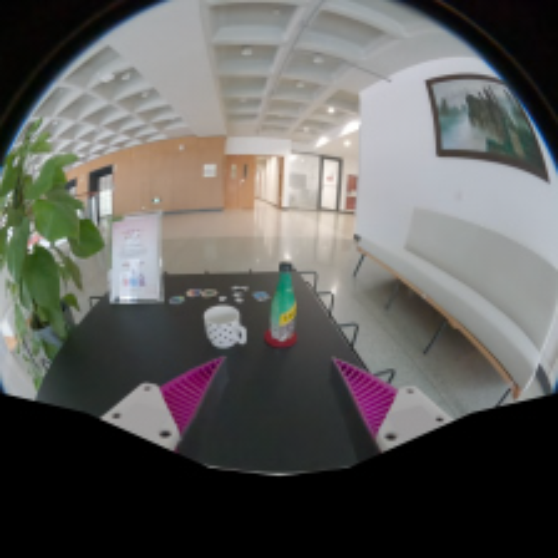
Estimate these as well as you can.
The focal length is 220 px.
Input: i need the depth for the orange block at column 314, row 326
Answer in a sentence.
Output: There isn't an orange block in this view.
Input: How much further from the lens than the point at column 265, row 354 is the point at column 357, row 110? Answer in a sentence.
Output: It's 3.24 meters deeper.
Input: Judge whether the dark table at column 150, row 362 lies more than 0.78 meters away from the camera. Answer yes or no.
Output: no
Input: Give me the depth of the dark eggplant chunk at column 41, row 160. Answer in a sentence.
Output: I can't answer that: there isn't a dark eggplant chunk in the photo.
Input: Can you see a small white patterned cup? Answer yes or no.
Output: yes
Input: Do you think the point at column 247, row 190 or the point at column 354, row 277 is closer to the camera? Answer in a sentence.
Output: That would be the point at column 354, row 277.
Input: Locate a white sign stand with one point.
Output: column 135, row 257
